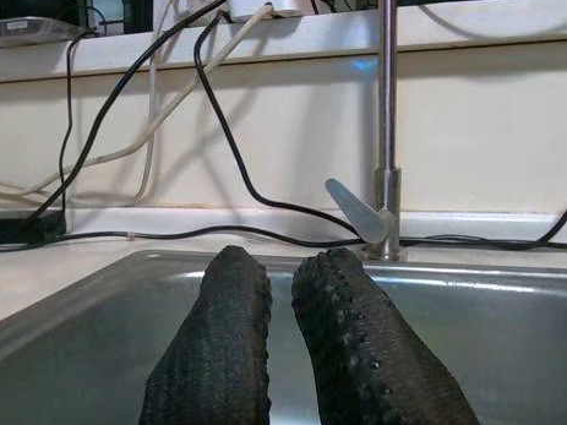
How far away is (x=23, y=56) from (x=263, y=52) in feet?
0.983

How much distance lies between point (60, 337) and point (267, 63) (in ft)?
1.118

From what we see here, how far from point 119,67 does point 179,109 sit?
0.080 metres

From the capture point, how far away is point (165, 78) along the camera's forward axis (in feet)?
1.790

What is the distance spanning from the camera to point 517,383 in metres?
0.413

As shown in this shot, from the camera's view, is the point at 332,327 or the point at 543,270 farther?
the point at 543,270

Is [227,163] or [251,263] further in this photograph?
[227,163]

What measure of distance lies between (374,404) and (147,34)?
53.6 centimetres

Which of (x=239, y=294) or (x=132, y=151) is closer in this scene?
(x=239, y=294)

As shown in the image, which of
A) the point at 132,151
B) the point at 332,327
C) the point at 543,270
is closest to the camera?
the point at 332,327

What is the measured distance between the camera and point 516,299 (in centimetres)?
40.9

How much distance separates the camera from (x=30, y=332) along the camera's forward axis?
342 millimetres

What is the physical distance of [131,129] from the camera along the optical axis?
1.880 ft

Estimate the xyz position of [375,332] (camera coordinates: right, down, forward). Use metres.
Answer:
(0.013, 0.017, 0.071)

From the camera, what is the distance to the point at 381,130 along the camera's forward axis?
1.483ft

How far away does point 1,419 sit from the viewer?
0.986 ft

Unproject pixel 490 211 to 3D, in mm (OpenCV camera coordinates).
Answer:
(208, -1, 506)

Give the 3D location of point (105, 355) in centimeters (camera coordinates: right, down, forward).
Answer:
(-15.1, 12.2, 40.3)

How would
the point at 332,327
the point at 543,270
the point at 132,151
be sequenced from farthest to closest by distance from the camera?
1. the point at 132,151
2. the point at 543,270
3. the point at 332,327

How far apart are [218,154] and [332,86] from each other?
0.490 feet

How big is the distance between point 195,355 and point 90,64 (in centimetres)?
55.9

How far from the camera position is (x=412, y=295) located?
1.414ft

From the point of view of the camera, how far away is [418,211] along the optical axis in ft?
1.711
